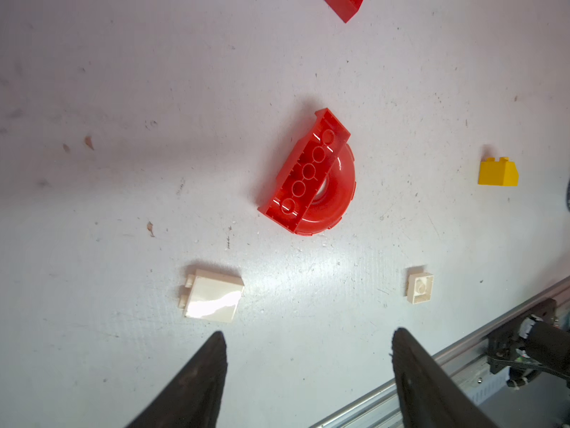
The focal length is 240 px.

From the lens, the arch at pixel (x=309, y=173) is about 0.199 m away.
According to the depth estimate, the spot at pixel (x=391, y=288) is 0.275 m from the camera.
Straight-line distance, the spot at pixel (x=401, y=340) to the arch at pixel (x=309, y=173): 0.139 m.
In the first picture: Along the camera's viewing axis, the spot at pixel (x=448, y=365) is 0.337 m out.
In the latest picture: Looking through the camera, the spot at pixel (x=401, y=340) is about 0.082 m away.
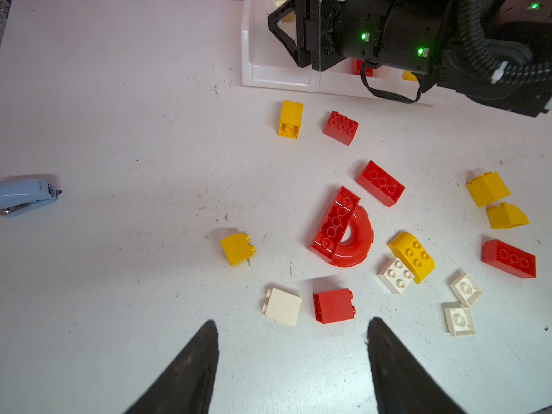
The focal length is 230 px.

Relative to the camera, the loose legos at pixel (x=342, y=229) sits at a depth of 0.306 m.
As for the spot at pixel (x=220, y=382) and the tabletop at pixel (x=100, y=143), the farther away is the tabletop at pixel (x=100, y=143).
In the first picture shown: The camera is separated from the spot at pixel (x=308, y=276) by 0.235 m.
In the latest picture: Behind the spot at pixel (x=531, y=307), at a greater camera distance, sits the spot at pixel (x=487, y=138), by 0.086 m.
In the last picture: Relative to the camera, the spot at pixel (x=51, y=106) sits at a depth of 0.347 m.
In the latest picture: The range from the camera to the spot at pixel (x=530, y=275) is 0.305 m.
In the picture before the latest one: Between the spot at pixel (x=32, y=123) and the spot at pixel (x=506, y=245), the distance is 0.541 m.
